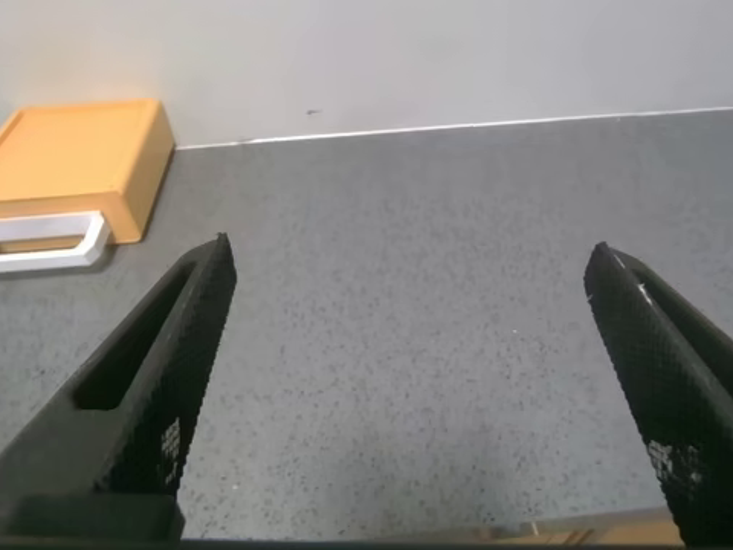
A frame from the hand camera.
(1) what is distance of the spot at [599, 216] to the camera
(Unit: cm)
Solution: 57.7 cm, roughly.
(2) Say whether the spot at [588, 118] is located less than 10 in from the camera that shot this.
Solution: no
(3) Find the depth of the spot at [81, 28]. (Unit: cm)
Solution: 62.2 cm.
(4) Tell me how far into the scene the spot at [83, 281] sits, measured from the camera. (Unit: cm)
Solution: It's 56.1 cm away.
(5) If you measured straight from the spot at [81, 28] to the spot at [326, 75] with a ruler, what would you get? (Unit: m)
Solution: The distance is about 0.309 m.
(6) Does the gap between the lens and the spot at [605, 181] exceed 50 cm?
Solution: yes
